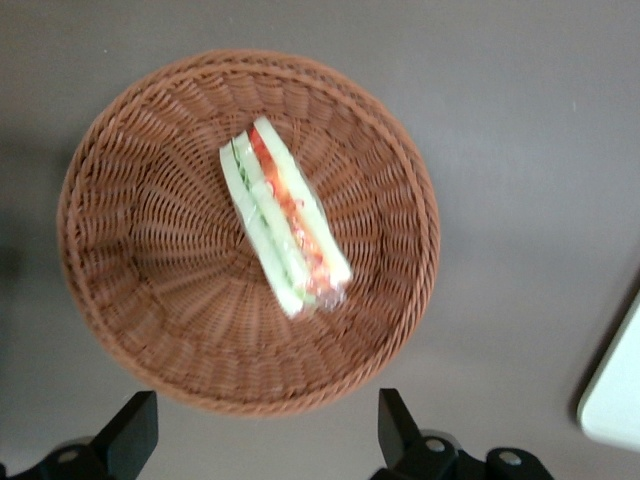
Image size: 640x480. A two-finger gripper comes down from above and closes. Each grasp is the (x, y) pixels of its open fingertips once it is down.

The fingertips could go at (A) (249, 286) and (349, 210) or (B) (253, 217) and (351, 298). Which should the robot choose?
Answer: A

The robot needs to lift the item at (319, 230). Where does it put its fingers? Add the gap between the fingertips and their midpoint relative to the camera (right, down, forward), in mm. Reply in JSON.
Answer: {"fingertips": [[234, 269], [351, 205]], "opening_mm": 88, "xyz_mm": [-20, -5, 253]}

